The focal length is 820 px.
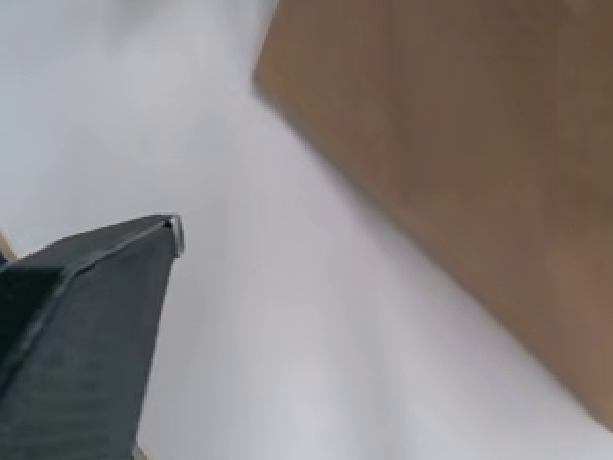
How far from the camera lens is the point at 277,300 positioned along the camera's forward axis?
0.30 metres

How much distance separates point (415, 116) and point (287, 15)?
0.07 meters

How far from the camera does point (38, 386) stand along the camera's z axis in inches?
2.66

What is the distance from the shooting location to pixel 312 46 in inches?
11.53

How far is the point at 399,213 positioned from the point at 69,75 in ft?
0.52

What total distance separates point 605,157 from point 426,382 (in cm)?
10.8

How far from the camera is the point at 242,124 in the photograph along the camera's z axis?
0.34m

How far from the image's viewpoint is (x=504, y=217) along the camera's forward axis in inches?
9.93

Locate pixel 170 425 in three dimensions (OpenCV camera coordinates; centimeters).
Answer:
(-4.4, 6.4, 28.2)

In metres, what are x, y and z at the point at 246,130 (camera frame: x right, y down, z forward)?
(-0.024, -0.041, 0.333)

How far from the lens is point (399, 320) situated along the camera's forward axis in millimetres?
286

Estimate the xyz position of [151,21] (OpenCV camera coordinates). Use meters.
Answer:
(-0.068, -0.092, 0.364)

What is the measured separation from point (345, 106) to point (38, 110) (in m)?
0.14

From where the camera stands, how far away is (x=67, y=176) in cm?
33.4

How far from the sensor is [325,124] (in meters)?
0.30

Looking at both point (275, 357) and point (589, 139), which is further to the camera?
point (275, 357)

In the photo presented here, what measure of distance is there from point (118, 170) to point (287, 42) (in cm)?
8.6

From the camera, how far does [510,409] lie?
0.27 m
